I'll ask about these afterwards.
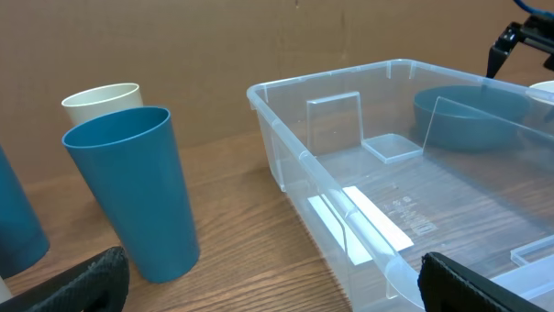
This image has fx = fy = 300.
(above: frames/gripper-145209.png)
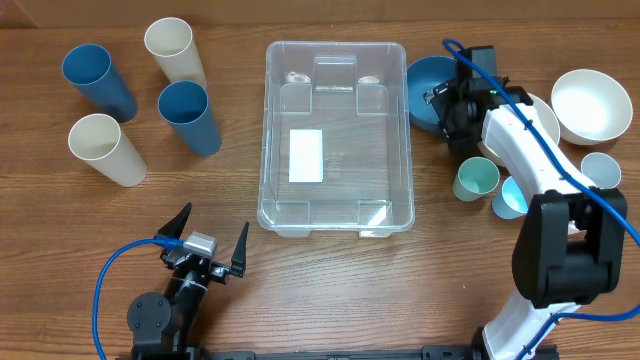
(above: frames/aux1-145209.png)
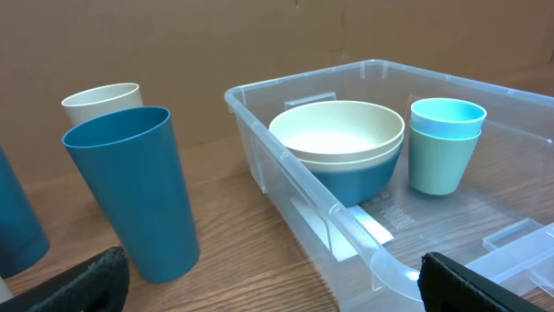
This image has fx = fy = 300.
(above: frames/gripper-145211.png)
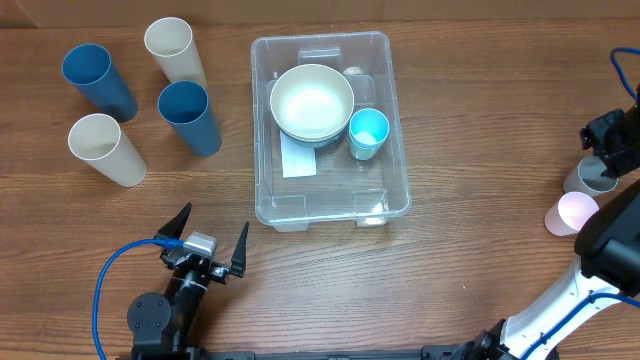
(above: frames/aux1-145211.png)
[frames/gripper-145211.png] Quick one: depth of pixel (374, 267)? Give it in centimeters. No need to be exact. 15 cm
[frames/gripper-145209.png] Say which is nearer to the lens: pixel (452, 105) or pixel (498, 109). pixel (498, 109)
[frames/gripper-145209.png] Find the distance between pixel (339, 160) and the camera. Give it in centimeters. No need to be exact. 47 cm
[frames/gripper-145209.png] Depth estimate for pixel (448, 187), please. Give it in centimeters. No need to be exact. 40 cm
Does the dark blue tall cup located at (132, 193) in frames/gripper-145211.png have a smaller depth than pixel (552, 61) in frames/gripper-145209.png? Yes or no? yes
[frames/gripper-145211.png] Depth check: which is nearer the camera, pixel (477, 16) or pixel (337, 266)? pixel (337, 266)
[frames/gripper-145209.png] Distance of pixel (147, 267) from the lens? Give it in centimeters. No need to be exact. 30 cm
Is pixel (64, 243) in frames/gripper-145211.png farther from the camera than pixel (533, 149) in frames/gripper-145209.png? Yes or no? yes
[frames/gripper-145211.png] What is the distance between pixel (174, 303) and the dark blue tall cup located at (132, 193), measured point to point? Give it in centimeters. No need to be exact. 12 cm
